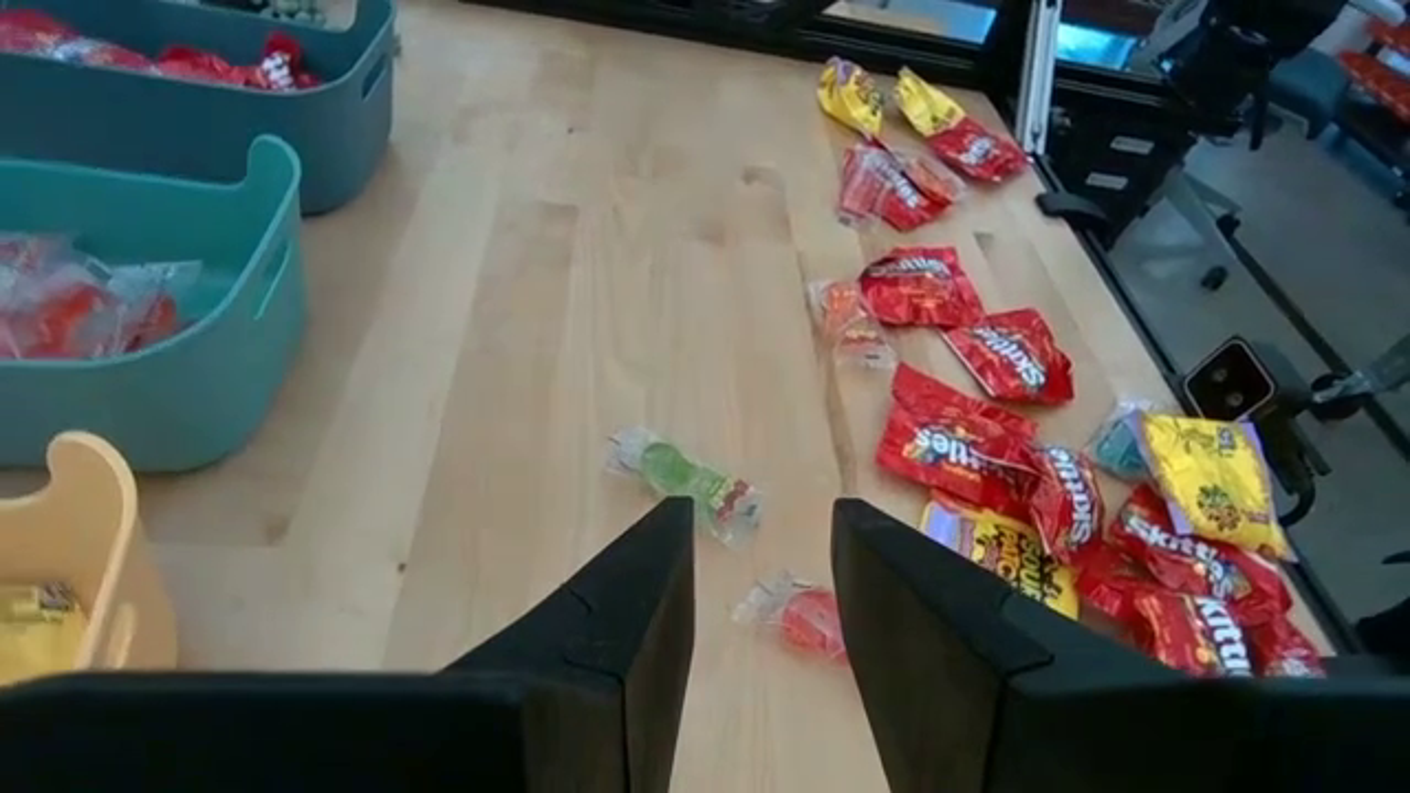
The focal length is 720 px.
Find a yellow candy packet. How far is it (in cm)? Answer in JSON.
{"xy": [849, 98], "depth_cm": 58.2}
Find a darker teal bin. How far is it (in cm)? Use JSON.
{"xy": [104, 117], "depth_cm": 33.6}
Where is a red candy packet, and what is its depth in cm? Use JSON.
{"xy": [1005, 349], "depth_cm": 41.4}
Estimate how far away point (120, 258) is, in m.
0.333
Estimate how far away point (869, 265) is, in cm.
45.3
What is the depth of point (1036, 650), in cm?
6.1
